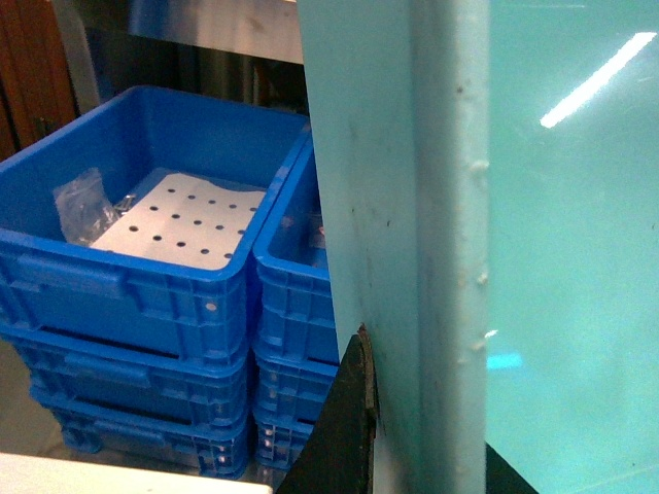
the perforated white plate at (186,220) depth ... 67.5 cm.
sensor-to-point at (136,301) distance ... 43.2 cm.
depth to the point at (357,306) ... 10.1 cm.
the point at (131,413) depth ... 60.7 cm.
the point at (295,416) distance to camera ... 62.0 cm.
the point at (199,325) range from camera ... 44.3 cm.
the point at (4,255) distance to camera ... 41.5 cm.
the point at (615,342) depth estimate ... 16.0 cm.
